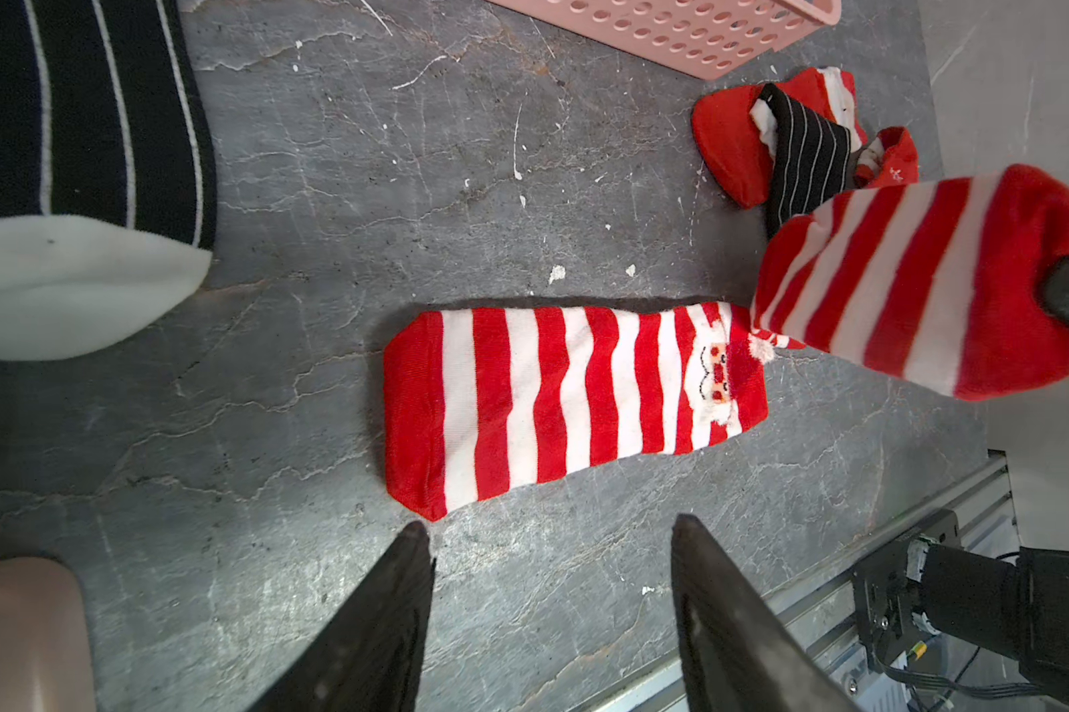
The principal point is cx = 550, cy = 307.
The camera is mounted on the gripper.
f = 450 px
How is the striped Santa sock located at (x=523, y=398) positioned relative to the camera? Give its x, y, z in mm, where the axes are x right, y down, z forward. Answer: (-12, 44, 204)
